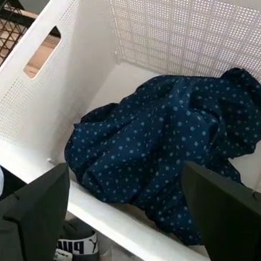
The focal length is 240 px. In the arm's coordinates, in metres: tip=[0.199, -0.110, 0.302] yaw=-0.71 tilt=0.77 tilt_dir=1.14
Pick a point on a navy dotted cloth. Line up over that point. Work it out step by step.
Navy dotted cloth: pixel (175, 144)
Where the gripper would land: (159, 204)
Gap right in the image ≈ 0.028 m
Gap up in the image ≈ 0.067 m
Image right, in the arm's axes = (cos(yaw), sin(yaw)) = (cos(-0.71), sin(-0.71)) = (0.758, -0.652)
Image up, in the arm's axes = (-sin(yaw), cos(yaw)) = (0.652, 0.758)
Move = gap right × image right + gap up × image up = 0.028 × (0.758, -0.652) + 0.067 × (0.652, 0.758) = (0.065, 0.033) m
Goal = tip + move = (0.199, -0.110) + (0.065, 0.033) = (0.264, -0.077) m
Distance to move = √(0.065² + 0.033²) = 0.073 m
Lined up before moving (within 0.02 m)? 0.073 ≥ 0.02, so no
